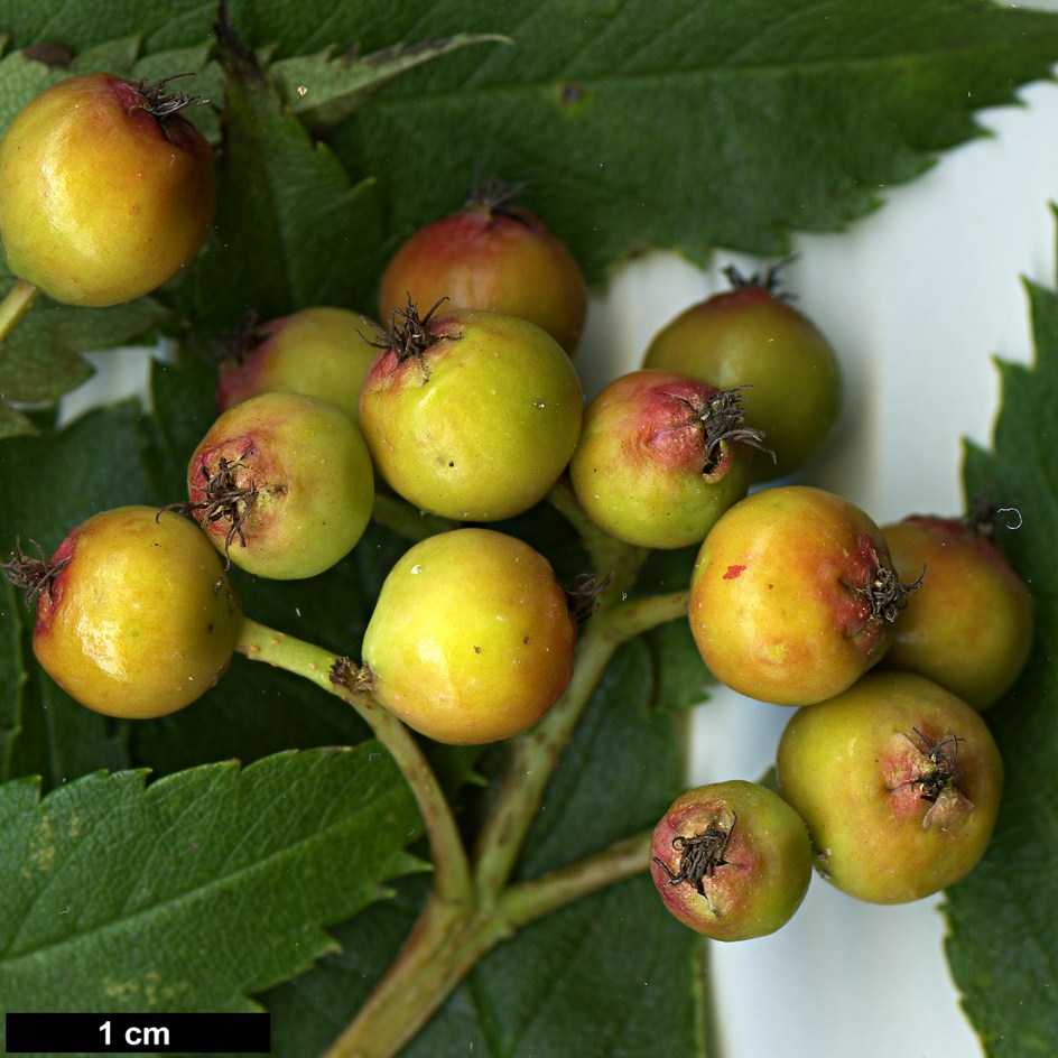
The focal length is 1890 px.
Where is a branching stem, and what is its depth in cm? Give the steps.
Position in the image: (387, 734)
Opposite edges: (248, 618), (470, 891)
Apparent size = sqrt((470 - 248)**2 + (891 - 618)**2) = 352 px
Actual size ~ 1.3 cm
Depth = focal length * actual size / apparent size = 1890 * 1.3 / 352 = 7.0 cm
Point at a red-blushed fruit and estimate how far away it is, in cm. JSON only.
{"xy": [892, 786], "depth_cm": 6.6}
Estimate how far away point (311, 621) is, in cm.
7.6
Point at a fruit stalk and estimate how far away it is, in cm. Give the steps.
Position in the image: (558, 731)
Opposite edges: (478, 889), (629, 573)
Apparent size = sqrt((629 - 478)**2 + (889 - 573)**2) = 350 px
Actual size ~ 1.4 cm
Depth = focal length * actual size / apparent size = 1890 * 1.4 / 350 = 7.6 cm
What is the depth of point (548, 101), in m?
0.081
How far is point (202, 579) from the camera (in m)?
0.067
